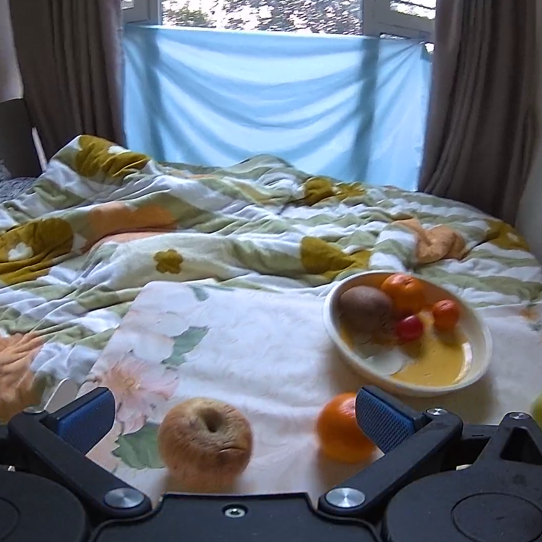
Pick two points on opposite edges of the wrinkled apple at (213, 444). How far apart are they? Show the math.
True size ≈ 6.7 cm
Endpoints: (157, 442), (253, 447)
Size in the image = √((253 - 157)² + (447 - 442)²) = 96 px
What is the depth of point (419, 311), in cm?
39.6
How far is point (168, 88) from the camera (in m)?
1.398
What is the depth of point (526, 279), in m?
0.779
